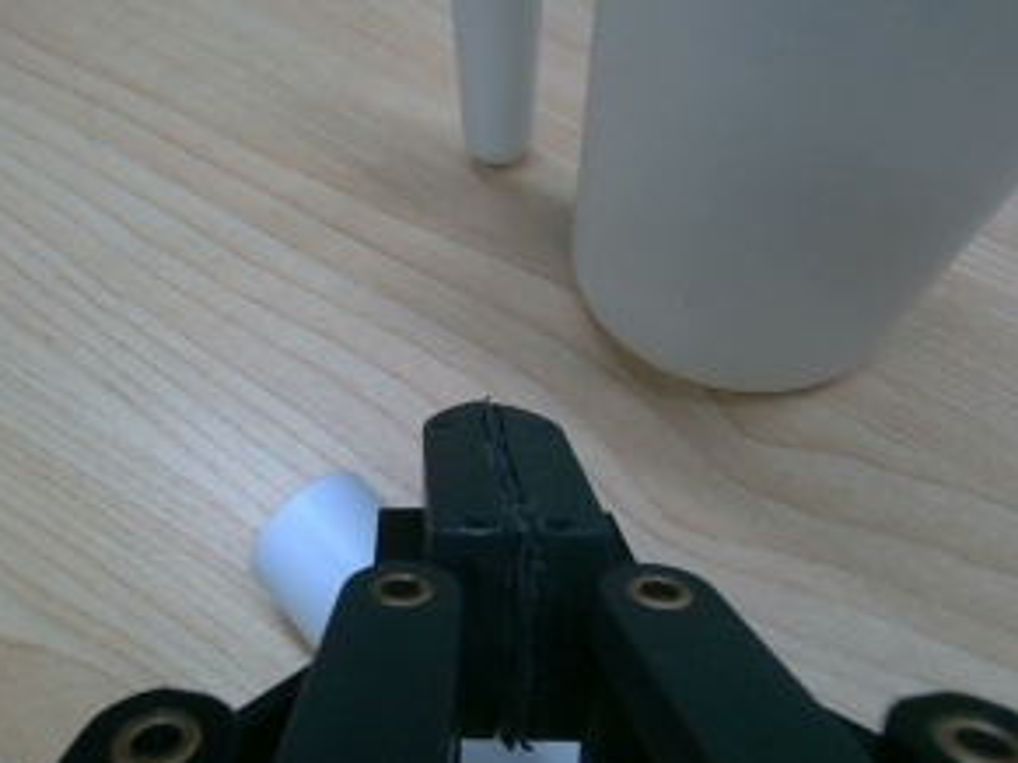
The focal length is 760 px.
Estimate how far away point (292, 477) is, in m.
0.15
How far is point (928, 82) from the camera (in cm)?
8.9
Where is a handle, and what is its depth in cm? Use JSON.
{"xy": [491, 113], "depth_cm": 17.8}
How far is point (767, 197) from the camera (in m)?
0.11
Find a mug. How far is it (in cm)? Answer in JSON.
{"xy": [816, 131], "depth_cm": 9.8}
